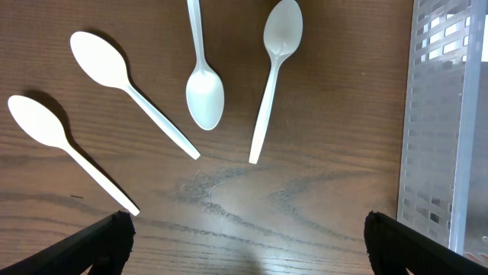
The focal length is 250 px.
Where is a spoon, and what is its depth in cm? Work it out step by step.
Position in the image: (99, 58)
Endpoints: (73, 33), (197, 158)
Span in the image = sqrt((197 - 73)^2 + (158 - 33)^2) = 176 px
Physical span ≈ 17.2 cm
Depth = focal length * physical span / span in the image = 250 * 17.2 / 176 = 24.4 cm
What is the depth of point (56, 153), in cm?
26.1
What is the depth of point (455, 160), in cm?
17.1
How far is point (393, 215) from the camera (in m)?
0.256
